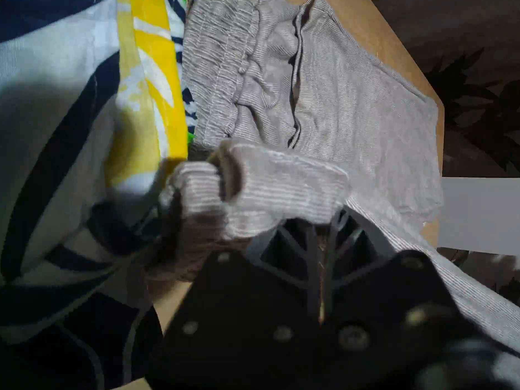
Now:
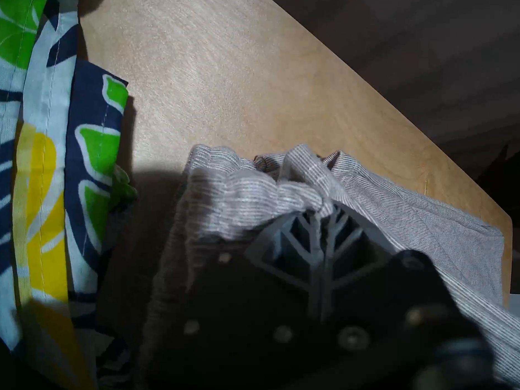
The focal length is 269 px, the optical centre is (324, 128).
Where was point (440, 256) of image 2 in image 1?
[389, 103]
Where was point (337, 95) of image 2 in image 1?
out of view
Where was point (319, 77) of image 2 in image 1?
out of view
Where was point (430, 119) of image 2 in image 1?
hidden
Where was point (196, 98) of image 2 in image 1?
out of view
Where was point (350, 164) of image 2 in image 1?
[325, 6]
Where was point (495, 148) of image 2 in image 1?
[431, 62]
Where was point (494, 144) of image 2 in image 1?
[430, 59]
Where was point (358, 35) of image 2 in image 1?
out of view
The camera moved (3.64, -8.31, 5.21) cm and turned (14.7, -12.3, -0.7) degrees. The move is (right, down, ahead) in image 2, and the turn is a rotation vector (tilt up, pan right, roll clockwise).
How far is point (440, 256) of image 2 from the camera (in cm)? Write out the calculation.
In image 1: (389, 103)
Lens distortion: too large to triangulate
Estimated depth ~ 28.2 cm
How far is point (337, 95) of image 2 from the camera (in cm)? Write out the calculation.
In image 1: out of view, so can't triangulate
Estimated depth ~ 26.3 cm
